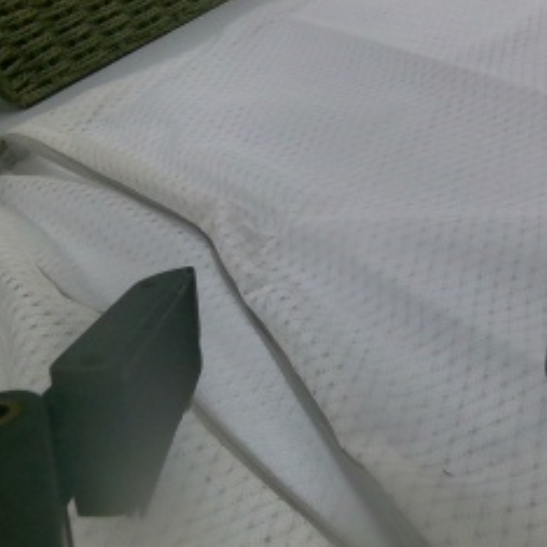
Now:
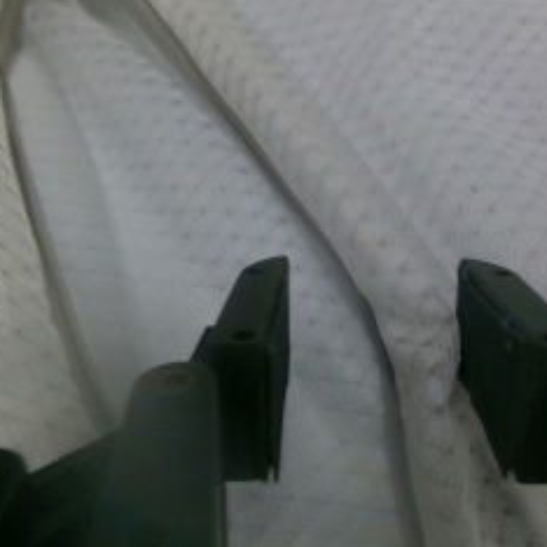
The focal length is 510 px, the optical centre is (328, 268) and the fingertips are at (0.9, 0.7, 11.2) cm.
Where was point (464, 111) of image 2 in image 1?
[231, 150]
